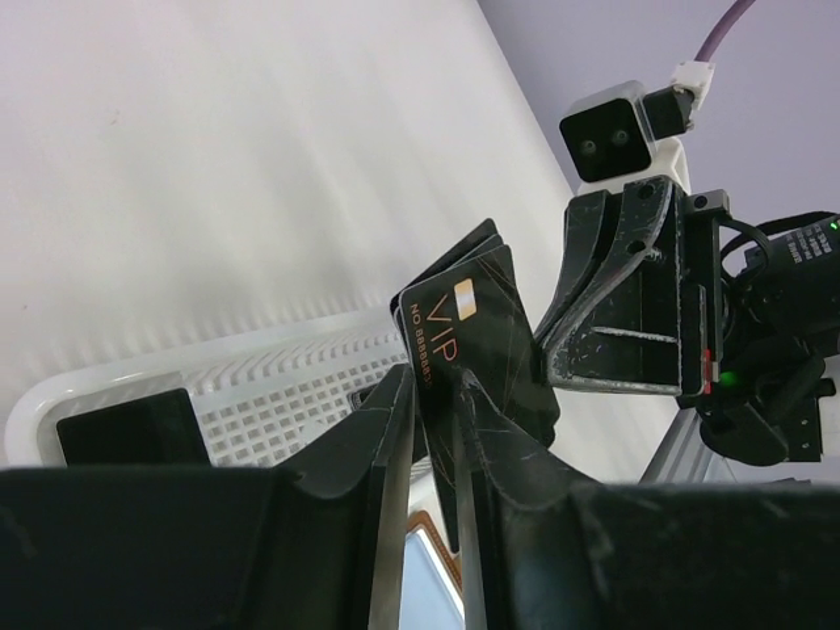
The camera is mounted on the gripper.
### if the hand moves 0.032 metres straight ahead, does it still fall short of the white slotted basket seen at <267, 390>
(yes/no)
yes

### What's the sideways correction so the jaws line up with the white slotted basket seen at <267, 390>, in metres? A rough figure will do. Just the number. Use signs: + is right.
-0.09

